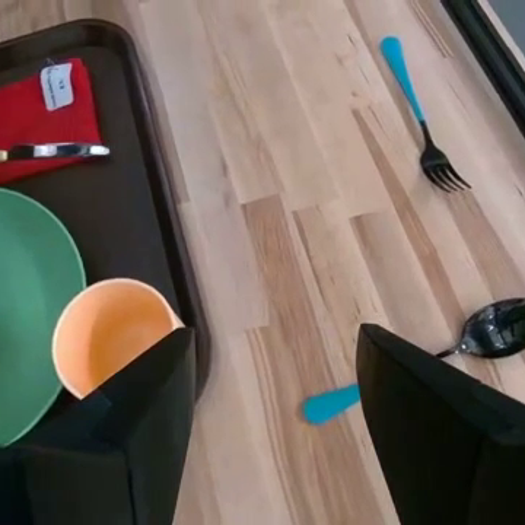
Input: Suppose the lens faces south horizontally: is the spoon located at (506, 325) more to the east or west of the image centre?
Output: West
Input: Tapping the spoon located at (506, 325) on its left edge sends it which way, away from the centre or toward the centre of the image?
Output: Away from the centre
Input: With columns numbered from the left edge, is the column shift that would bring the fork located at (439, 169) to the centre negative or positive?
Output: Negative
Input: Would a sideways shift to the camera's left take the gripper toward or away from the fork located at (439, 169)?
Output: Away from
